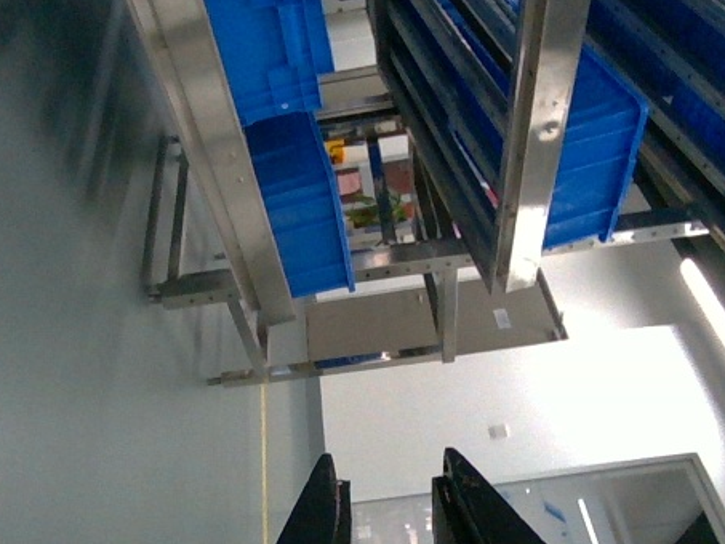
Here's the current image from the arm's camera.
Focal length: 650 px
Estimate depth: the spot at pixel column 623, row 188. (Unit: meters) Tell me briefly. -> It's roughly 1.27 m from the lens.
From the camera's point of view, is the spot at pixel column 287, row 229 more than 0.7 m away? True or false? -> True.
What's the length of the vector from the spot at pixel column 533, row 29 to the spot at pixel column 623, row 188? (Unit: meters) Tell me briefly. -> approx 0.41 m
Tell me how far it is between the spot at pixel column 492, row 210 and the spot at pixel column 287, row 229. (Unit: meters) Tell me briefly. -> Just about 0.50 m.
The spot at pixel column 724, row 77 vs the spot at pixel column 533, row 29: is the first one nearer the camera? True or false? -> False.
